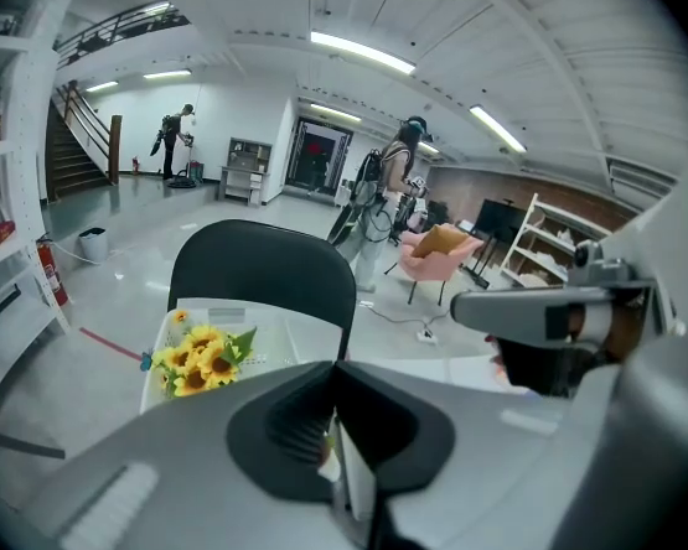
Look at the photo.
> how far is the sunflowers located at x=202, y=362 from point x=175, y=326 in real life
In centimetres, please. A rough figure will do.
Estimated: 10 centimetres.
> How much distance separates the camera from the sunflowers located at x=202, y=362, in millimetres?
It's 260 millimetres away.
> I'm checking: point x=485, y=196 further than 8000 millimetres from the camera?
No
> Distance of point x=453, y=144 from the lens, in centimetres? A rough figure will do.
395 centimetres.
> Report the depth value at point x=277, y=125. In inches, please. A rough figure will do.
Around 114 inches.
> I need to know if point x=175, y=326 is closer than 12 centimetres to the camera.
No
